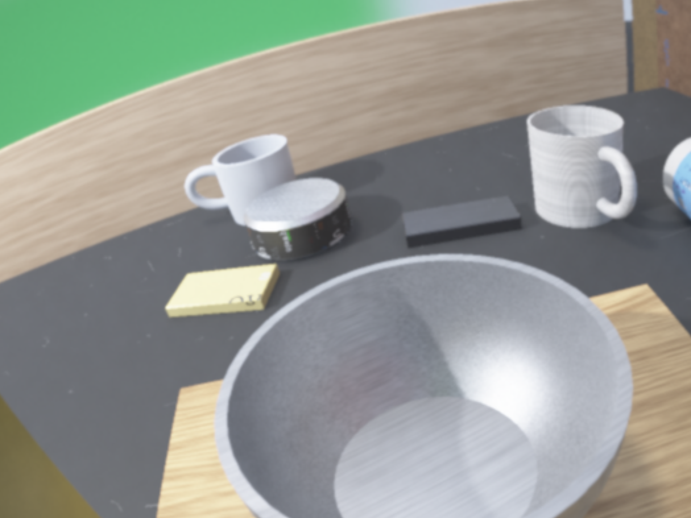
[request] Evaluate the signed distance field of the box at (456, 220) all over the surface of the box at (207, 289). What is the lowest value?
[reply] Roughly 9.8 cm.
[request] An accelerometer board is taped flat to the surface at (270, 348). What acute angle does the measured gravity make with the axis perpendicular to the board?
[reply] Roughly 88°.
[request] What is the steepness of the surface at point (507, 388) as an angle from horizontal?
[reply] Roughly 45°.
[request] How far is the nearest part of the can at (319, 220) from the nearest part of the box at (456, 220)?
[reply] Roughly 4.2 cm.
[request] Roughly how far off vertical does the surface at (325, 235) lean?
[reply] Roughly 0°.
